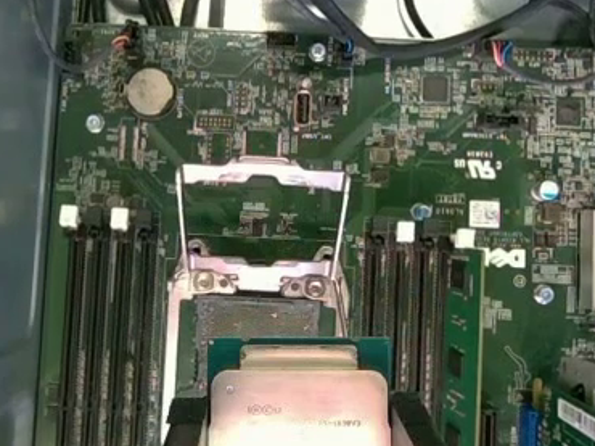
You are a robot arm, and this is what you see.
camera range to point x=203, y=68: 10.6 inches
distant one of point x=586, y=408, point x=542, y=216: Point x=542, y=216
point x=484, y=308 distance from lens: 10.9 inches
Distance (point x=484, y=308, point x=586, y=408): 2.3 inches
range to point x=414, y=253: 10.7 inches
